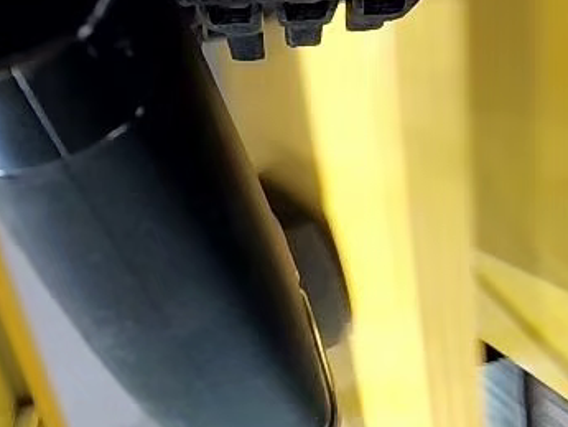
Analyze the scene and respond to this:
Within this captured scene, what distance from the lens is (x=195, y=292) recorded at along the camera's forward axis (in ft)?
0.217

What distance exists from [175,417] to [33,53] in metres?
0.065

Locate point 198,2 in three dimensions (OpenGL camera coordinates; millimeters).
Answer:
(-15, 37, -83)

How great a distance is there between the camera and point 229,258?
0.217 ft

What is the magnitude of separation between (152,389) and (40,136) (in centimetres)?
4.8

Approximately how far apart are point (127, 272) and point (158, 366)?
0.067 ft

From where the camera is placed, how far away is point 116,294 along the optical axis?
0.212 ft

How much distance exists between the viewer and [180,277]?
6.4cm

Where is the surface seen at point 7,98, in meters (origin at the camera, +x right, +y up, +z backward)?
(-0.028, 0.012, -0.048)

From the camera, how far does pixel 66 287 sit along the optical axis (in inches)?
2.62

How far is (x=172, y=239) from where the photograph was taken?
6.1cm

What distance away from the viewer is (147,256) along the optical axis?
61mm

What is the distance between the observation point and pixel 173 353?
0.073 meters

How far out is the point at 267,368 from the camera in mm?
79

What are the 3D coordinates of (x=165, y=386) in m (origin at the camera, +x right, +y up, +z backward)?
(-0.019, -0.027, -0.080)
